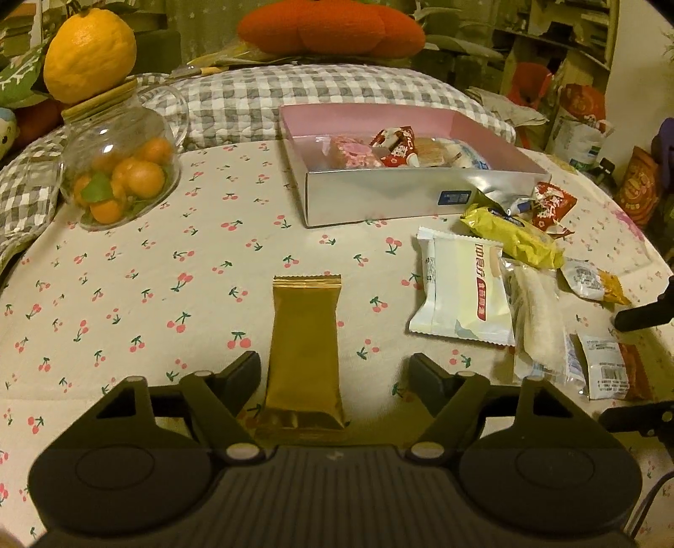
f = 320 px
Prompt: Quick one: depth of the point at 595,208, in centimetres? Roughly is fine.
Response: About 31 cm.

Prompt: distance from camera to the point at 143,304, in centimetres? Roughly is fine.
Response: About 18 cm.

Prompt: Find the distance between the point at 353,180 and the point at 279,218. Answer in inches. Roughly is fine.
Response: About 3 in.

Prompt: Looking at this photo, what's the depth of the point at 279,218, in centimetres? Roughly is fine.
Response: About 25 cm.

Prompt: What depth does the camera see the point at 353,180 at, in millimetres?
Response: About 209 mm.

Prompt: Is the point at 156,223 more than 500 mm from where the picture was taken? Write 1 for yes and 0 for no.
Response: 0

